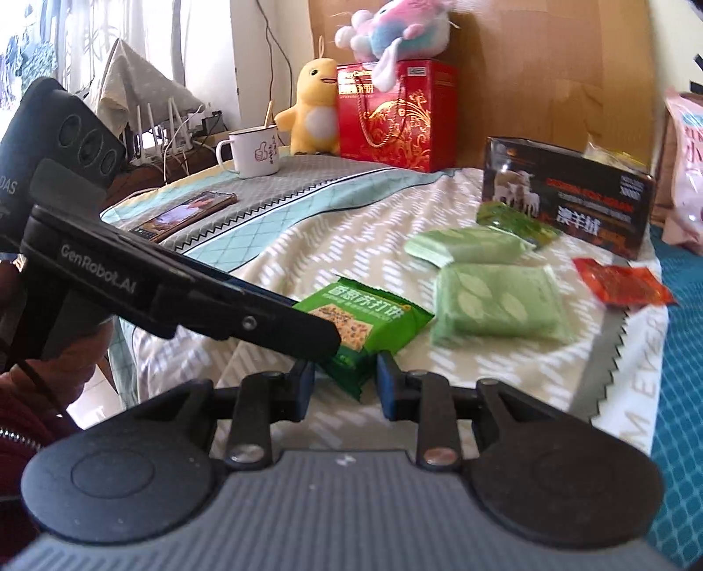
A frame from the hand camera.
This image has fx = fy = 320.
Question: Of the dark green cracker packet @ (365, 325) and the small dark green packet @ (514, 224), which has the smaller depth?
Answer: The dark green cracker packet is in front.

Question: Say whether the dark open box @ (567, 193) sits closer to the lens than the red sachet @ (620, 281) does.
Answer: no

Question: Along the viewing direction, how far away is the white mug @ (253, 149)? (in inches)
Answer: About 20.2 inches.

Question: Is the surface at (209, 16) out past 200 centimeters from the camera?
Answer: no

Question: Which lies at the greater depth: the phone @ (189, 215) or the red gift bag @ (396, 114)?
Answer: I'd go with the red gift bag.

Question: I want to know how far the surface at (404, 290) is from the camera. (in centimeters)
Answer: It's roughly 22.0 centimeters from the lens.

